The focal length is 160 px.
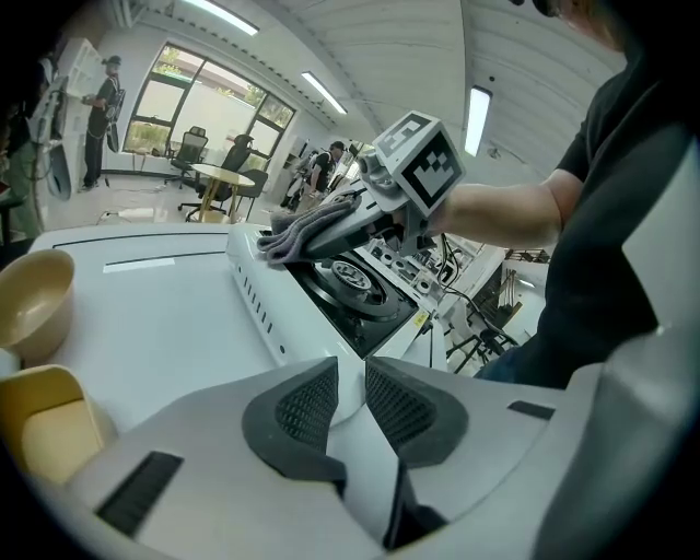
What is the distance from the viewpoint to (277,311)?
0.490 feet

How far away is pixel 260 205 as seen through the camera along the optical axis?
3400mm

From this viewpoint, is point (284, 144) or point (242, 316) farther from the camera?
point (284, 144)

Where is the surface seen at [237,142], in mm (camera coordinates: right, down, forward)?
(-1291, -1520, 1321)

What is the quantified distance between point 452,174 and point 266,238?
0.222 m

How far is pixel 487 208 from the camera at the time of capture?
17.9cm

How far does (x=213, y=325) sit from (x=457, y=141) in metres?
3.793

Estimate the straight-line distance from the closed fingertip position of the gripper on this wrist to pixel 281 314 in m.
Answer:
0.086

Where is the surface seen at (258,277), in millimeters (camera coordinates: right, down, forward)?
(-104, 0, 169)

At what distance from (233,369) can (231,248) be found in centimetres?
16.5

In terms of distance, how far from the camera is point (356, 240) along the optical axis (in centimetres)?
18.3

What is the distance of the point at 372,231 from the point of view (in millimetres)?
181

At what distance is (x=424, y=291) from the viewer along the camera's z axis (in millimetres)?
3447

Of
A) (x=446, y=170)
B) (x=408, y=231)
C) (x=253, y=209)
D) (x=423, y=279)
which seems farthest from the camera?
(x=423, y=279)

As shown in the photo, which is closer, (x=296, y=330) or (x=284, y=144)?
(x=296, y=330)

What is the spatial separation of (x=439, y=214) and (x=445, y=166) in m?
0.058

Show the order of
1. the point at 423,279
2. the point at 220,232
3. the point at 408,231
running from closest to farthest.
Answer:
the point at 408,231, the point at 220,232, the point at 423,279

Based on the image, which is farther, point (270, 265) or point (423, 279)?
point (423, 279)

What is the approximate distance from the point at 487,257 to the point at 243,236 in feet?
13.967

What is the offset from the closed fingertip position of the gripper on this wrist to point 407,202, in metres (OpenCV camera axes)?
(0.044, -0.125, 0.037)

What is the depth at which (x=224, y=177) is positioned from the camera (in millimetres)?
1058

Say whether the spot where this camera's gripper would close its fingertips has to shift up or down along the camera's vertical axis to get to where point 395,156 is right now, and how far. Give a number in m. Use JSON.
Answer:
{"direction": "up", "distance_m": 0.161}

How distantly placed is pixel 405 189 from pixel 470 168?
440.6 centimetres

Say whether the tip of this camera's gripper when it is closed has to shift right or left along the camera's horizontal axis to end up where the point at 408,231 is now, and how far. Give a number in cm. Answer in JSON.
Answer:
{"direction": "right", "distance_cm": 5.4}

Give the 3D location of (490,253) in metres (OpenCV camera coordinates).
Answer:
(3.035, -0.541, 3.016)

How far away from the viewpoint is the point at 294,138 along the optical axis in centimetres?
345.1

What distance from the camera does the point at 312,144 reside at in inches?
164.37
